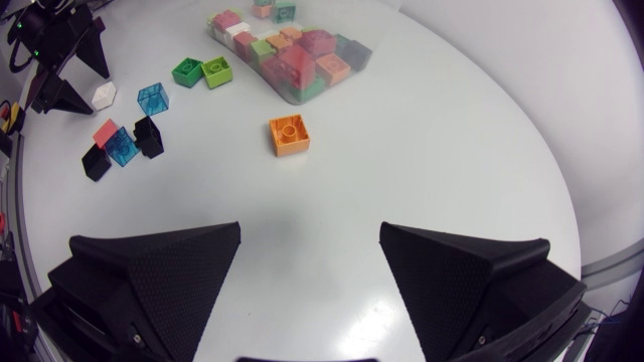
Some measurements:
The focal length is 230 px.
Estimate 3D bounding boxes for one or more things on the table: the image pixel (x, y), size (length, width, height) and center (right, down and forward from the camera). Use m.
- black toy brick: [148, 139], [0.034, 0.025, 0.032], [-0.179, -0.041, 0.187] m

